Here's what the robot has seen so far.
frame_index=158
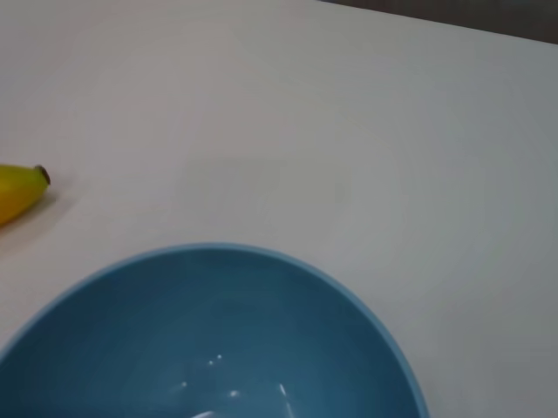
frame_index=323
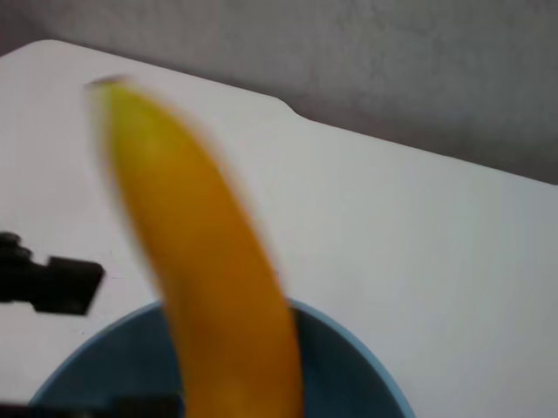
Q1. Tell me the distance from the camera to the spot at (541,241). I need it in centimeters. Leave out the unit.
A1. 40

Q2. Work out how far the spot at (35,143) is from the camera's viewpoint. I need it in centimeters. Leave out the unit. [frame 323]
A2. 54

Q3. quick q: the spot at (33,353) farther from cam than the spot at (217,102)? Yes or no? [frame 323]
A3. no

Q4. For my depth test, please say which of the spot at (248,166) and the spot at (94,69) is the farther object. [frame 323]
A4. spot at (94,69)

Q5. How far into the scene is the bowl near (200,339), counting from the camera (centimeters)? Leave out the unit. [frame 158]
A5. 24

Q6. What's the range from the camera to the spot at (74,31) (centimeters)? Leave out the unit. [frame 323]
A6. 72

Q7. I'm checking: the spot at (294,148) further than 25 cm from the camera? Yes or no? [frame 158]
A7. yes

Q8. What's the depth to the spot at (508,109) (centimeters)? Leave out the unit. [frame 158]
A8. 35

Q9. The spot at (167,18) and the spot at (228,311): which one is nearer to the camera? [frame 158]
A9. spot at (228,311)

